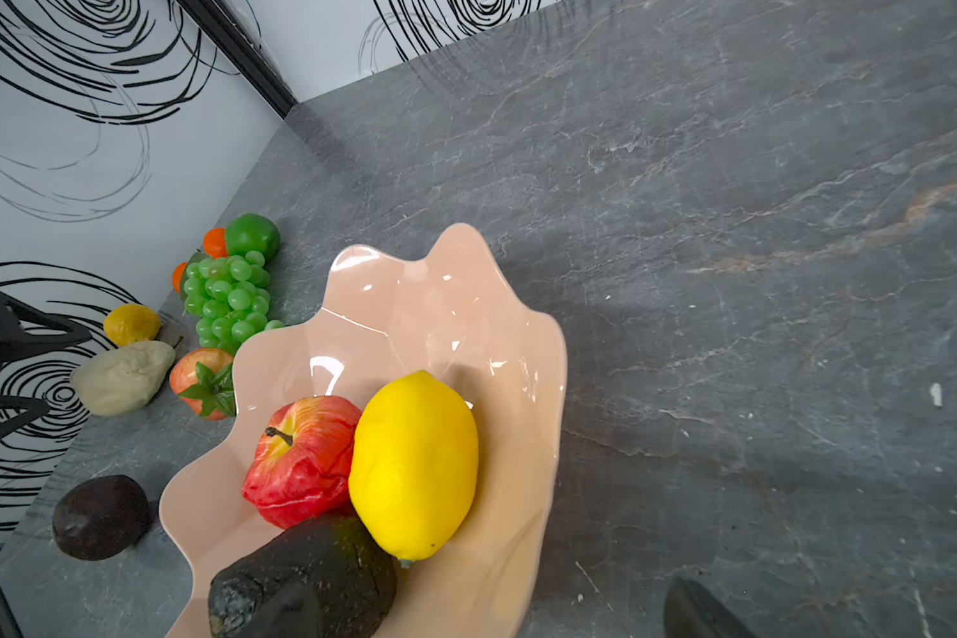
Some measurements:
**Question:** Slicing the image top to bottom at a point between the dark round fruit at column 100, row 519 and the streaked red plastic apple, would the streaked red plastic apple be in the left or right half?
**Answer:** right

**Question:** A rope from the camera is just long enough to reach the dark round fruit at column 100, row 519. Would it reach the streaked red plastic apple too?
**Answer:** yes

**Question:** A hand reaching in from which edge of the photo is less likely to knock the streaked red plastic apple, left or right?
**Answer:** right

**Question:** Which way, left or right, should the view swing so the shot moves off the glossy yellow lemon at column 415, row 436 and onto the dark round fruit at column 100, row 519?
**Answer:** left

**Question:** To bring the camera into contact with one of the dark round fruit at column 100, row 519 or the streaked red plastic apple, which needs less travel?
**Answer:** the streaked red plastic apple

